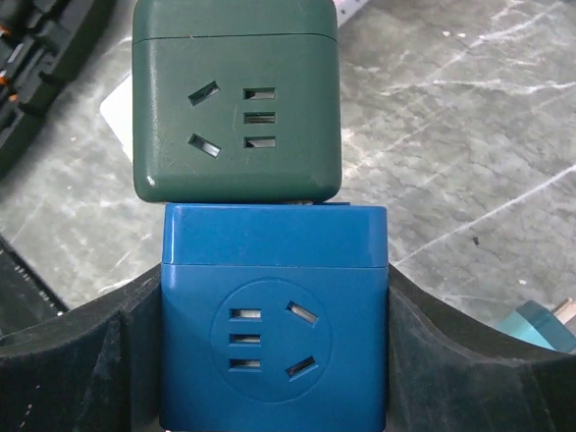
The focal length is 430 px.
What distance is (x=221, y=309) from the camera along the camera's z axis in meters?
0.106

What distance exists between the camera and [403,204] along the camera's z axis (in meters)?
0.301

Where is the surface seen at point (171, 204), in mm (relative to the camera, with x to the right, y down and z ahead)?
(-30, -3, 109)

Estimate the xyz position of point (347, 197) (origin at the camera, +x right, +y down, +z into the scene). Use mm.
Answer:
(44, -13, 313)

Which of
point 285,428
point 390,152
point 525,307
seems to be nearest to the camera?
point 285,428

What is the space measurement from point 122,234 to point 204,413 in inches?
11.46

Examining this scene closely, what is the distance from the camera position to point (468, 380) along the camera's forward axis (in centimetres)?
5.9

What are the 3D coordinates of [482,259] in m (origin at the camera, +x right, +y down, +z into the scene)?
(0.131, 0.029, 0.285)

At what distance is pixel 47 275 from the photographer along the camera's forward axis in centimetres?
38.9

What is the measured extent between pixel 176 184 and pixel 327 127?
1.64 inches

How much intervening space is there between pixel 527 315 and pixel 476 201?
3.16 inches

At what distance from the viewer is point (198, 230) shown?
0.107 m

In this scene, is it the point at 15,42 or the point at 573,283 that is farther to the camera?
the point at 15,42

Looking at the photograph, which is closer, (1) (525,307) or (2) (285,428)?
(2) (285,428)

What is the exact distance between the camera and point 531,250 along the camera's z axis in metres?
0.276

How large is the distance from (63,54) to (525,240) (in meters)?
0.388

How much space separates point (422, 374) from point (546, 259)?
0.240 m

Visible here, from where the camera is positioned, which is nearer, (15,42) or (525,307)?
(525,307)

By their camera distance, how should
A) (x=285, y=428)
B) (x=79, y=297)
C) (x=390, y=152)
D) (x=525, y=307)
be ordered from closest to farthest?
(x=285, y=428), (x=525, y=307), (x=390, y=152), (x=79, y=297)

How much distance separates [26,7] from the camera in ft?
1.251

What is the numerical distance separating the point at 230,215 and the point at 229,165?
0.043ft

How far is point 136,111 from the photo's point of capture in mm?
113

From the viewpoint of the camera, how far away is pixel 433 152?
11.71 inches
